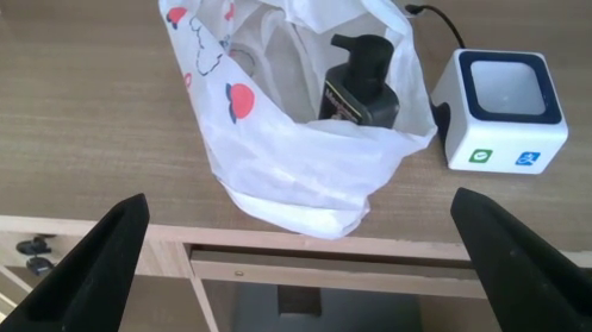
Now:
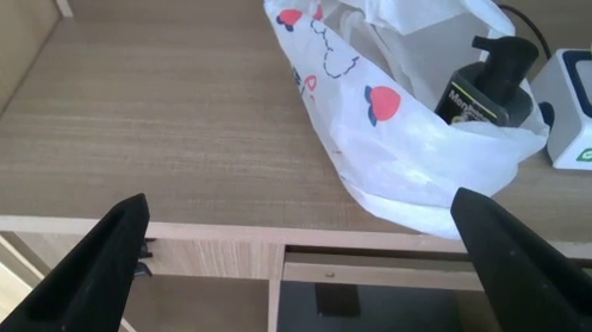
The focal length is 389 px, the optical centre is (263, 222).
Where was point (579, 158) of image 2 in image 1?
[471, 160]
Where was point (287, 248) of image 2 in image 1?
[191, 246]
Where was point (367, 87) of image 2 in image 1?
[227, 84]
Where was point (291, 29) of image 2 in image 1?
[175, 26]
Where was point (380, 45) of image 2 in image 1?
[297, 44]
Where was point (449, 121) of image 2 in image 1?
[330, 120]
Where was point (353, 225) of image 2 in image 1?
[235, 223]
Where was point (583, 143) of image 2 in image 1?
[471, 144]
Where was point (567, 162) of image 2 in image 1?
[460, 163]
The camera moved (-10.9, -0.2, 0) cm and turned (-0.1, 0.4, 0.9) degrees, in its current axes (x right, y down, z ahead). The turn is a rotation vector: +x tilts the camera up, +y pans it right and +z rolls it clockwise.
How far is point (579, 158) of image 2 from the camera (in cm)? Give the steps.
Match in image 1: (471, 160)
Lens distortion: small
Corrected for the turn = (471, 160) rotated by (0.1, -0.4, -0.9) degrees = (467, 156)
Disparity in x = 467 − 579 = -112 px
Pixels from centre = 467 − 263 = 204 px
Depth = (focal length × move right − pixels from centre × move ahead) / disparity = (389 × (-10.9) − 204 × 0) / (-112) = (-4240.1 − 0) / (-112) = -4240.1 / (-112) = 37.9 cm
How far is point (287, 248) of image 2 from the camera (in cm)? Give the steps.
Match in image 1: (191, 246)
Lens distortion: small
Corrected for the turn = (191, 246) rotated by (0.1, -0.4, -0.9) degrees = (189, 247)
Disparity in x = 189 − 287 = -98 px
Pixels from centre = 189 − 263 = -74 px
Depth = (focal length × move right − pixels from centre × move ahead) / disparity = (389 × (-10.9) − (-74) × 0) / (-98) = (-4240.1 − 0) / (-98) = -4240.1 / (-98) = 43.3 cm
